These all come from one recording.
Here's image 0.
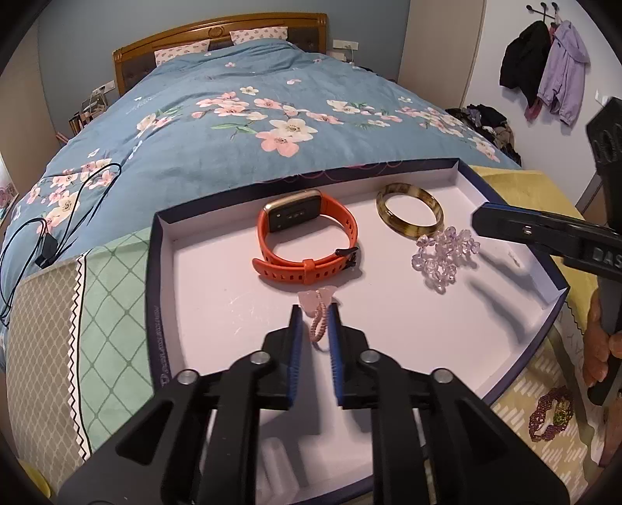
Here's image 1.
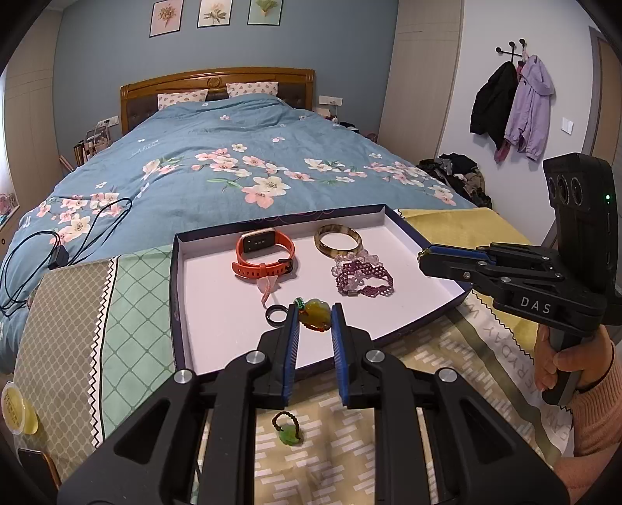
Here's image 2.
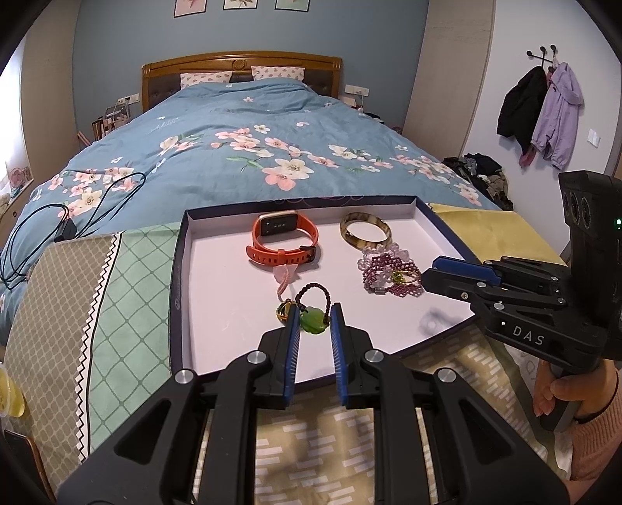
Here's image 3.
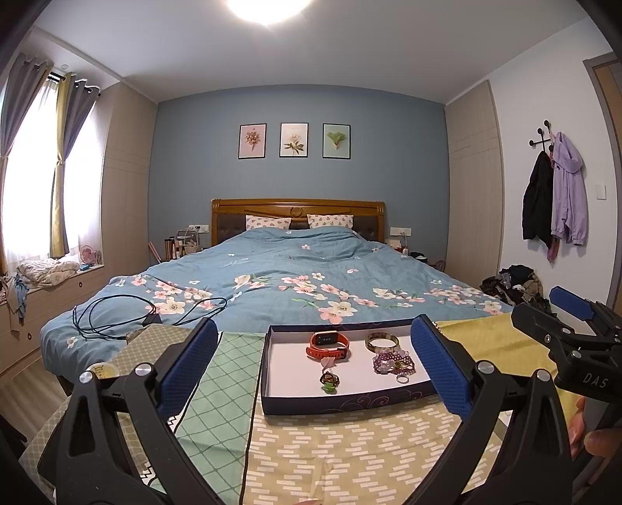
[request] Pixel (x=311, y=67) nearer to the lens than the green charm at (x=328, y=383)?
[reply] nope
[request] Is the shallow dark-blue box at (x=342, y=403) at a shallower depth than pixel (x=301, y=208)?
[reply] yep
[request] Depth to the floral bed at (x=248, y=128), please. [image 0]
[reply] About 380 mm.
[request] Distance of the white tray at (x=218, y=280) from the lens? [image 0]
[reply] Roughly 145 mm.
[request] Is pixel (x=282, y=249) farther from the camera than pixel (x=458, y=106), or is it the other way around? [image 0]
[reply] Pixel (x=458, y=106) is farther.
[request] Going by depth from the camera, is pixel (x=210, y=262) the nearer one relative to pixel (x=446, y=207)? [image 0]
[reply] yep
